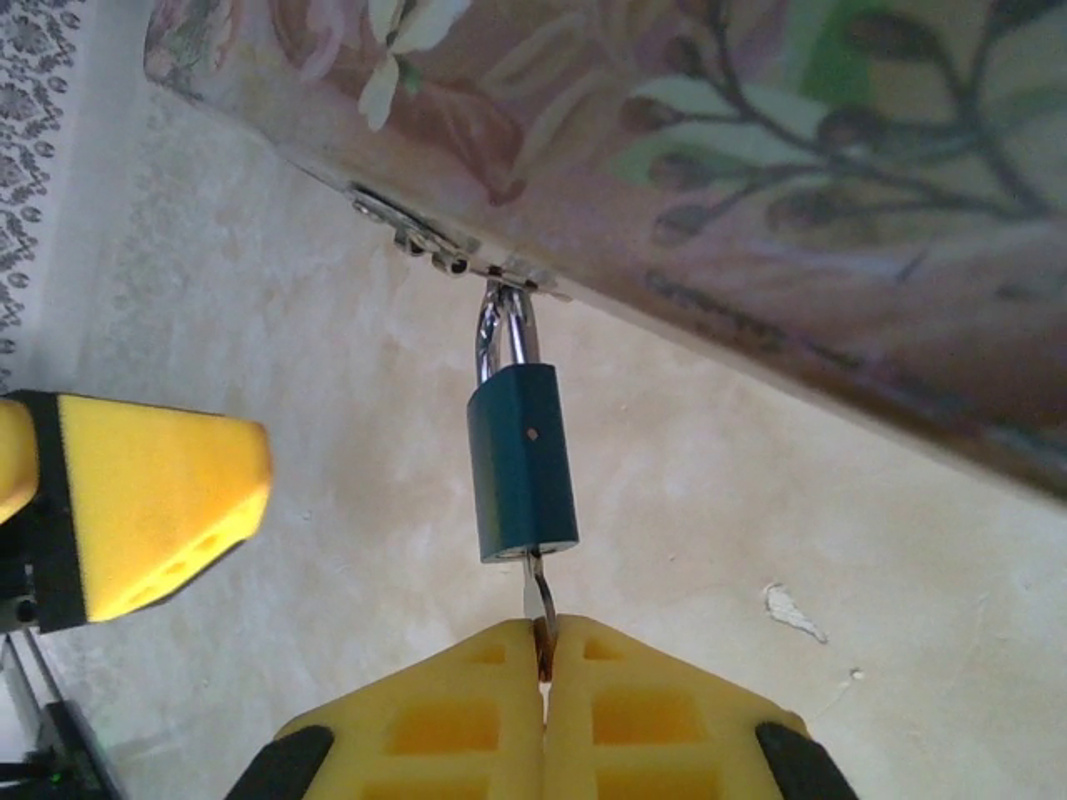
The estimate for the length of the padlock at pixel (x=524, y=495) is four centimetres.
Relative to the camera, the padlock at pixel (x=524, y=495) sits at a depth of eight centimetres.
